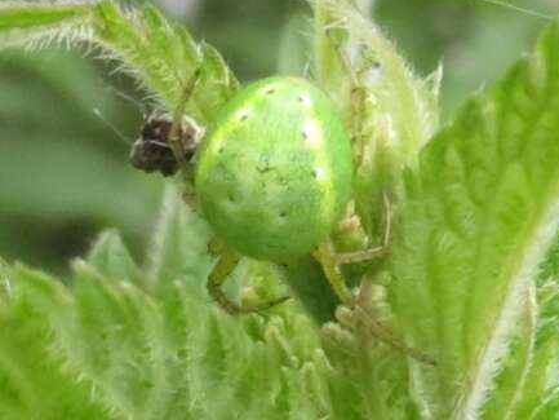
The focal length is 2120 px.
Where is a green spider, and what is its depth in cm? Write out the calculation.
Location: (269, 182)
Endpoints: (183, 97), (431, 361)
Span in pixels = √((431 − 183)² + (361 − 97)²) = 362 px
True span ≈ 1.2 cm
Depth = focal length × true span ÷ span in pixels = 2120 × 1.2 ÷ 362 = 7.0 cm
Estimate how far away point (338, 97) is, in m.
0.074
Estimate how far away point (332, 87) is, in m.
0.074
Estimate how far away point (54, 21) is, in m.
0.069
